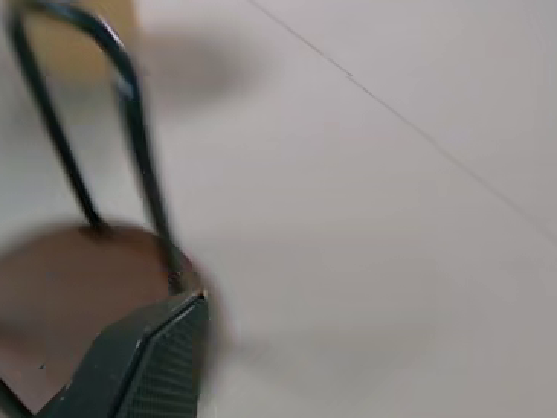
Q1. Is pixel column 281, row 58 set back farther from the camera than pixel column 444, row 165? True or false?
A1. true

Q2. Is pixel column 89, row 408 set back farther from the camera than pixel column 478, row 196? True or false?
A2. false

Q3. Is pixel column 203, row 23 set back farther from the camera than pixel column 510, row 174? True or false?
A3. true

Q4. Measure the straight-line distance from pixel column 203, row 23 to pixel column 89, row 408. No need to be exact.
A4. 0.34 m

